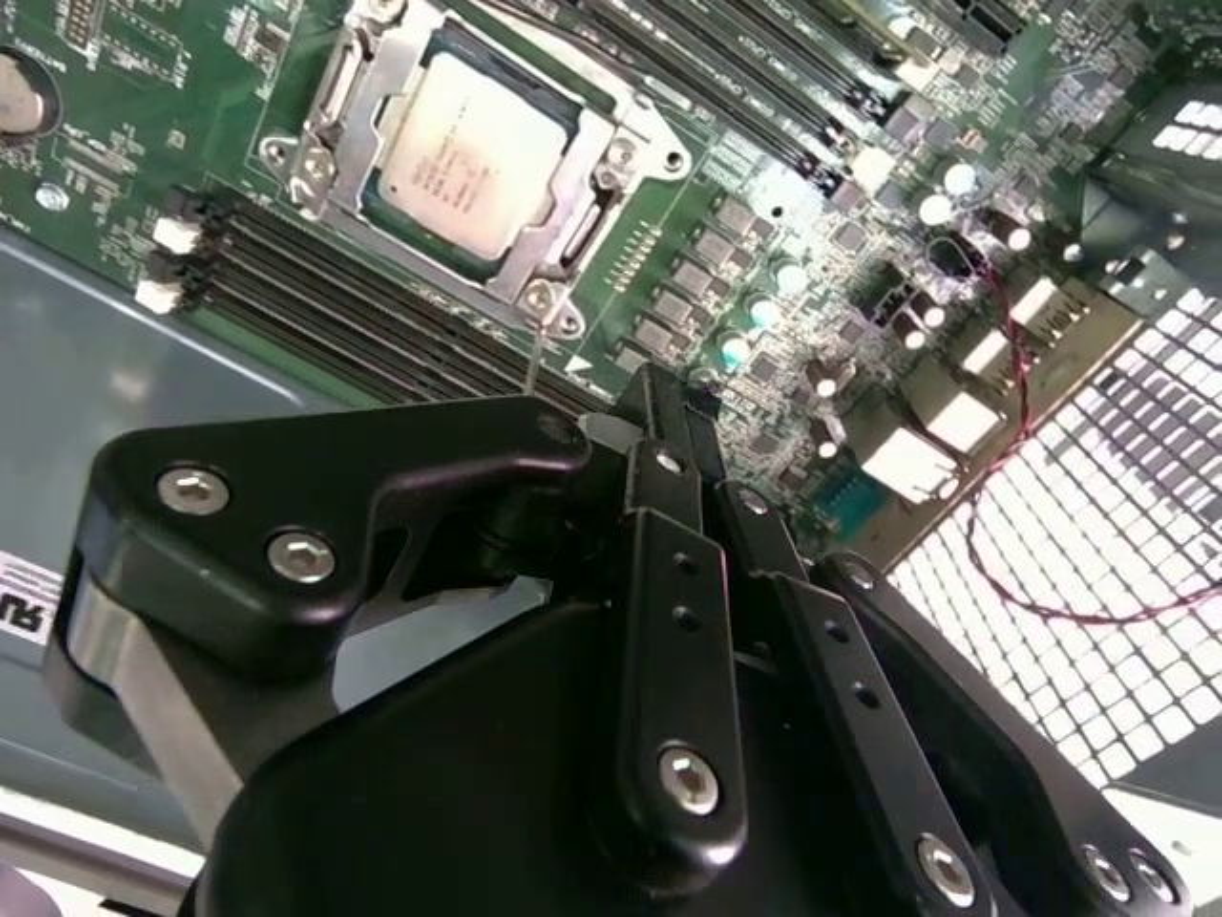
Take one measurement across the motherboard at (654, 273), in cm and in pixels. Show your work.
Actual size ~ 28.8 cm
Edges: (96, 273), (1081, 273)
Size in pixels = 1081 - 96 = 985 px
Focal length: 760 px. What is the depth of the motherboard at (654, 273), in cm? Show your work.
Distance from the camera = focal length * actual size / size in pixels = 760 * 28.8 / 985 = 22.2 cm
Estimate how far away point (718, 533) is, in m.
0.12
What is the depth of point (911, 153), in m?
0.20
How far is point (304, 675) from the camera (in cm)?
7.1
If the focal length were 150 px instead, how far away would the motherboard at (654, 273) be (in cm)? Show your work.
Distance from the camera = focal length * actual size / size in pixels = 150 * 28.8 / 985 = 4.4 cm
